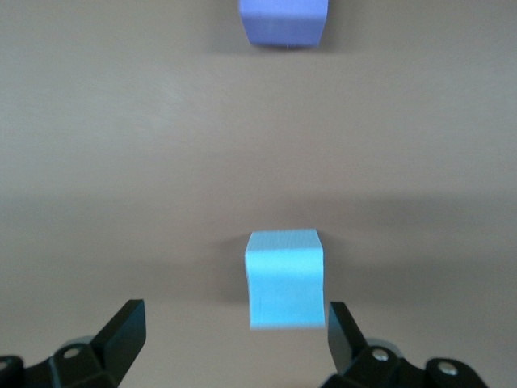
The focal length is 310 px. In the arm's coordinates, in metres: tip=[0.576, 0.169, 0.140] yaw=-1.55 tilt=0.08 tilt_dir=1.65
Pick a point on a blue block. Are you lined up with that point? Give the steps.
Blue block: at (284, 259)
Spot straight below the gripper: (251, 268)
Gap right in the picture ≈ 0.023 m
Gap up in the picture ≈ 0.007 m
Picture right, in the arm's axes = (cos(yaw), sin(yaw)) = (cos(-1.55), sin(-1.55)) = (0.021, -1.000)
Picture up, in the arm's axes = (-sin(yaw), cos(yaw)) = (1.000, 0.021)
Move = gap right * picture right + gap up * picture up = 0.023 * (0.021, -1.000) + 0.007 * (1.000, 0.021) = (0.007, -0.023) m
New position = tip + move = (0.576, 0.169) + (0.007, -0.023) = (0.583, 0.146) m
Length of the move = sqrt(0.007^2 + (-0.023)^2) = 0.024 m
Lined up (within 0.02 m)? 0.024 >= 0.02, so no
